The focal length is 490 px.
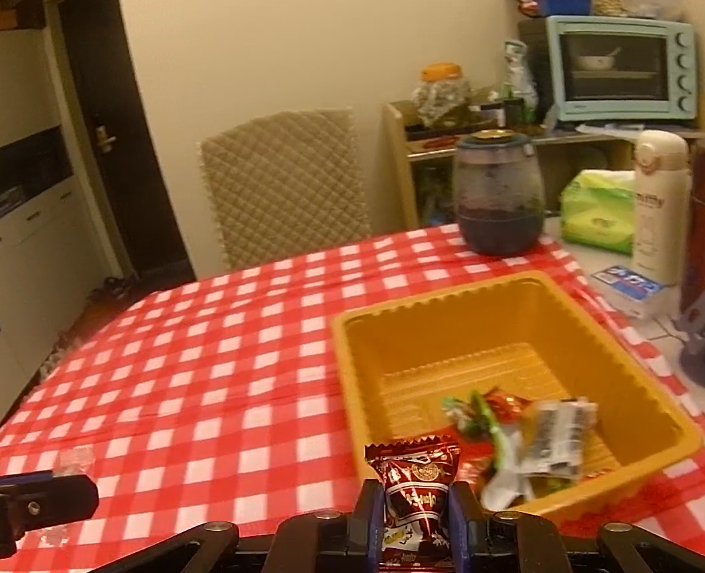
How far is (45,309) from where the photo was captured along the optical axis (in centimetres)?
241.7

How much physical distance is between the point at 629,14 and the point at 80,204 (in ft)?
10.190

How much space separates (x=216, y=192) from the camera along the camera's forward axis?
4.344 ft

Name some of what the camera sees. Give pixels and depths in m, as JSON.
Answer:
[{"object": "dark red wrapped candy", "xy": [417, 496], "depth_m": 0.124}]

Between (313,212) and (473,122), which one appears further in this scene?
(313,212)

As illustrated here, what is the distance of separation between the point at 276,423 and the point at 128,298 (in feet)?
9.515

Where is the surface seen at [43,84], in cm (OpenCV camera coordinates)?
(-197.2, -135.4, 255.7)

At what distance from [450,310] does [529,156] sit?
28.3cm

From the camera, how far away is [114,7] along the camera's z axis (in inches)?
102.54

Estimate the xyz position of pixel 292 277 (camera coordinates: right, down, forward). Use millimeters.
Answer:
(-90, -15, 758)

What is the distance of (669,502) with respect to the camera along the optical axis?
10.64 inches

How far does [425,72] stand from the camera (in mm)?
1309

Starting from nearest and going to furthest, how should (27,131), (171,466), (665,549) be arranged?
(665,549), (171,466), (27,131)

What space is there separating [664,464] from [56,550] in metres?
0.495

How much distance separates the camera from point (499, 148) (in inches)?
24.28

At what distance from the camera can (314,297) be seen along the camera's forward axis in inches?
26.16

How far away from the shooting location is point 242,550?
8.2 centimetres

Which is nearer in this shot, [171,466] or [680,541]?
[680,541]
